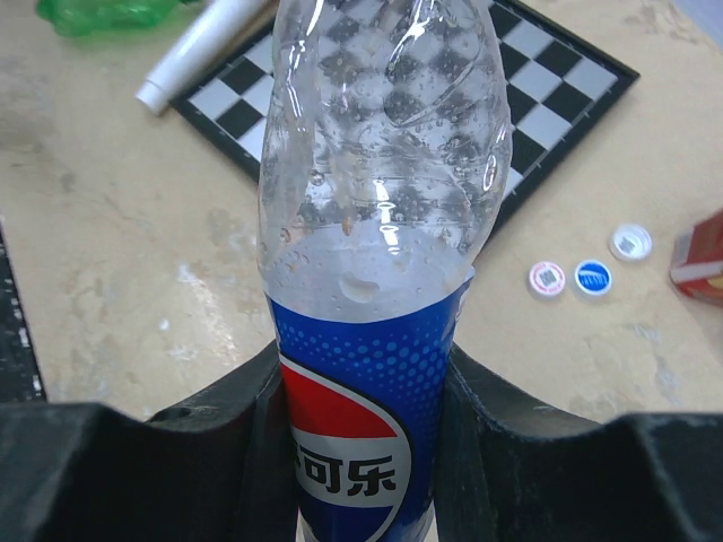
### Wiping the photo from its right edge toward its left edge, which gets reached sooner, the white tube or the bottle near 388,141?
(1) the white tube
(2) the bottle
2

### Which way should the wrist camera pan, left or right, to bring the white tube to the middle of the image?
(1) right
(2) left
2

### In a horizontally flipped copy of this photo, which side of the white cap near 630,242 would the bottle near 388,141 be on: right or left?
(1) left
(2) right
2

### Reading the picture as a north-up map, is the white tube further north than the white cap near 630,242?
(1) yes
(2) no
1

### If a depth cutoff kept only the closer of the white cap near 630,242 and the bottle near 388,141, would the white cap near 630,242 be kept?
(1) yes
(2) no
2

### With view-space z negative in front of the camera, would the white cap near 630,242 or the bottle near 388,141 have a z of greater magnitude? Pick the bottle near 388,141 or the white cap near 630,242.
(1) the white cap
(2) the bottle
1

